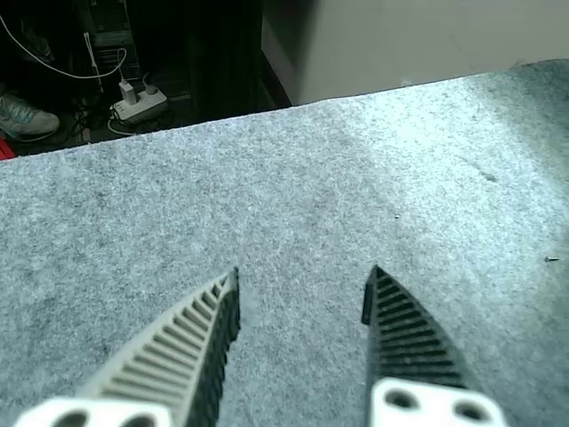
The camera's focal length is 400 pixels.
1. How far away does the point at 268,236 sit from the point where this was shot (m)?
Maybe 0.256 metres.
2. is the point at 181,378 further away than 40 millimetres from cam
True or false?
True.
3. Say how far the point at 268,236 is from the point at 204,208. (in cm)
About 4.5 centimetres, straight-line.
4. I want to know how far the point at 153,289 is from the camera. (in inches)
Depth: 9.0 inches.
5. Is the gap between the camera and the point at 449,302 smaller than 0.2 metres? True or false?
False.
